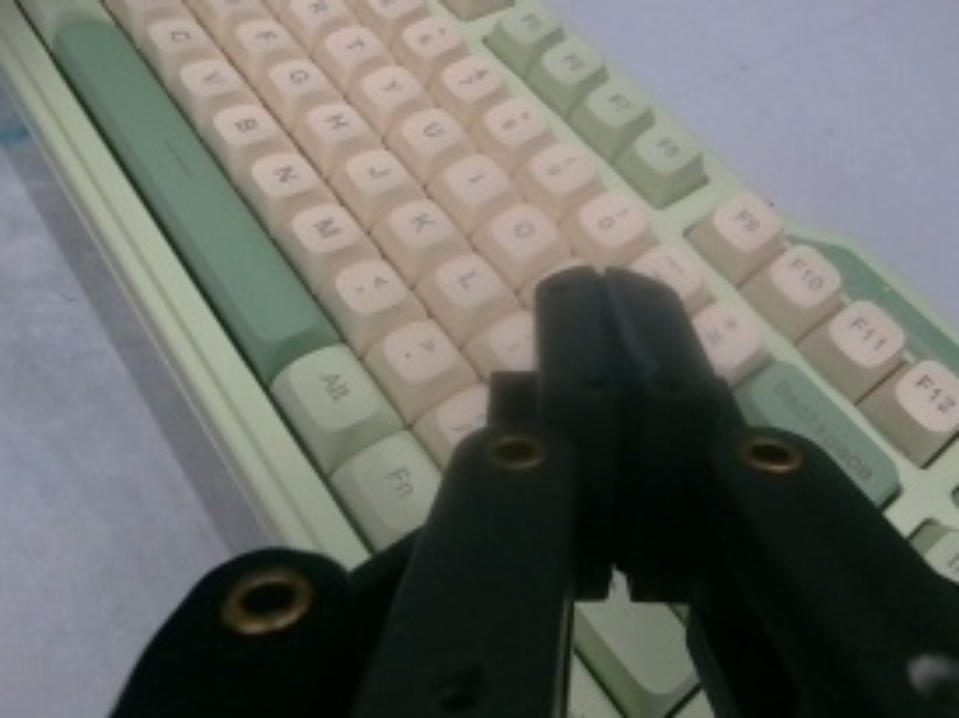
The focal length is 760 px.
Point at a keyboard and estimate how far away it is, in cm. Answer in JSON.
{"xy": [344, 138], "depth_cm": 18.5}
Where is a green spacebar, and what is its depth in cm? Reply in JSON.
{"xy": [257, 295], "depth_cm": 15.7}
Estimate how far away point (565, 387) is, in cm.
7.9
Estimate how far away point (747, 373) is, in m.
0.165
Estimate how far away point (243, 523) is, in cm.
15.7
